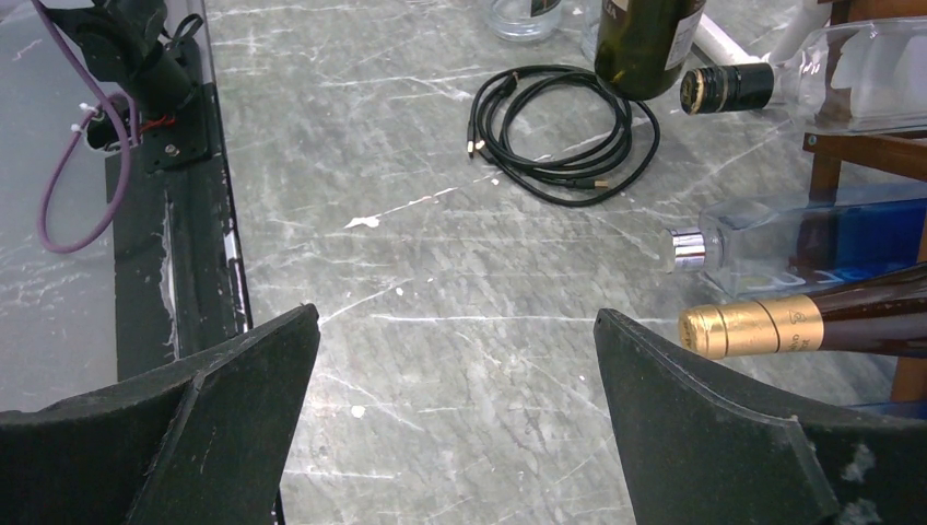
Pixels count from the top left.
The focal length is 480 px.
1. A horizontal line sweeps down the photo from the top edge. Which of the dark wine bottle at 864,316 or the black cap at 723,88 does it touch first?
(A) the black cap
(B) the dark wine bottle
(A) the black cap
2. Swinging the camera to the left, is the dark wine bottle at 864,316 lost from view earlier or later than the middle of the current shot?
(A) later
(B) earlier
(B) earlier
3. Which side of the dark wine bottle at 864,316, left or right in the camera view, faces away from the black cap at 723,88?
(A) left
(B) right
(B) right
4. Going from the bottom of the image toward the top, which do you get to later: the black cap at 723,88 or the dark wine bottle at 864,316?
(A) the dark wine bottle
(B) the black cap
(B) the black cap
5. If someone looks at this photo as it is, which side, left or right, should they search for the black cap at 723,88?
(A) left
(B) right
(B) right
